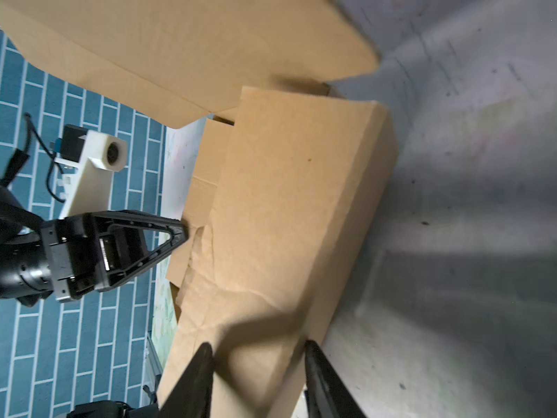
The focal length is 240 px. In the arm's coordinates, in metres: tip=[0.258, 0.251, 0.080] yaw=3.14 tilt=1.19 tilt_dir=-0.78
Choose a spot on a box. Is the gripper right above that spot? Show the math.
Box: at (312, 151)
Spot straight below the gripper: (251, 353)
Error right in the image: about 0.040 m
Error up in the image: about 0.064 m
Image right, in the arm's axes = (cos(yaw), sin(yaw)) = (cos(3.14), sin(3.14)) = (-1.000, 0.002)
Image up, in the arm's axes = (-sin(yaw), cos(yaw)) = (-0.002, -1.000)
Move = error right * image right + error up * image up = 0.040 * (-1.000, 0.002) + 0.064 * (-0.002, -1.000) = (-0.040, -0.064) m
New position = tip + move = (0.258, 0.251) + (-0.040, -0.064) = (0.218, 0.187) m
Length of the move = sqrt((-0.040)^2 + (-0.064)^2) = 0.075 m
Lined up (within 0.02 m)? 0.075 >= 0.02, so no
